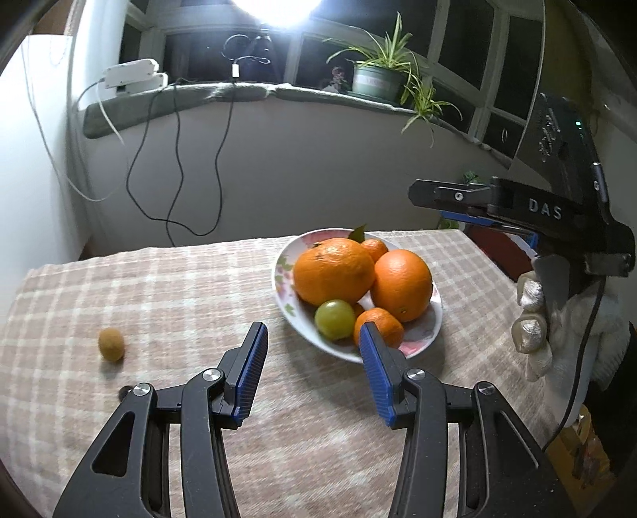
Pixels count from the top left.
Operator: To drag a cursor across this photo from the small brown fruit at (111, 344) to the orange at (337, 268), which way would you move the mouse, right or left?
Robot: Right
Operator: If a tool must reach the green fruit at (335, 319) from the side not facing the small brown fruit at (111, 344), is that right or left, from the camera's view?
Robot: Right
Operator: Would a gripper entering from the right border of the photo reach the bowl at (421, 331) sooner than one entering from the left border?
Robot: Yes
